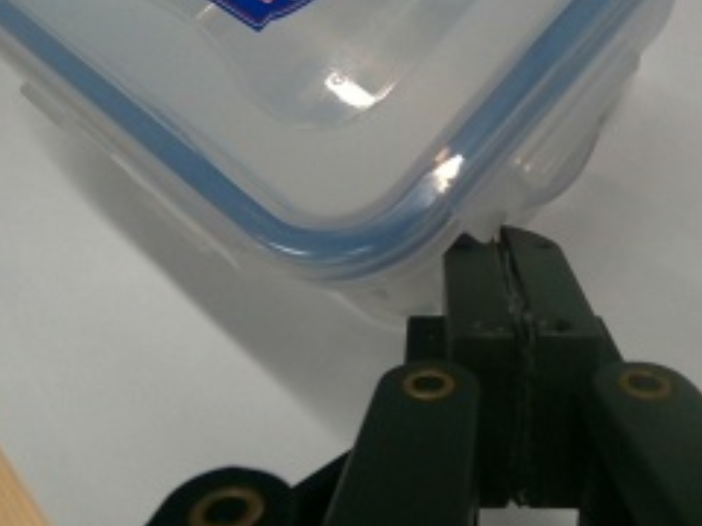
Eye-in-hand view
Operator: depth from camera for point (62, 273)
Use a full sentence.
Robot: The distance between the camera and point (62, 273) comes out to 17.0 cm.
Operator: Which of these two is further from the camera: point (42, 165), point (642, 112)? Use a full sentence.
Robot: When point (42, 165) and point (642, 112) are compared by camera distance, the farther is point (42, 165).
Operator: How much distance separates the camera from point (677, 325)? Use a full sentence.
Robot: The camera sees point (677, 325) at a depth of 11.5 cm.
Operator: Compute the depth of point (7, 267) in camera coordinates. Use a full sentence.
Robot: The camera is separated from point (7, 267) by 17.6 cm.
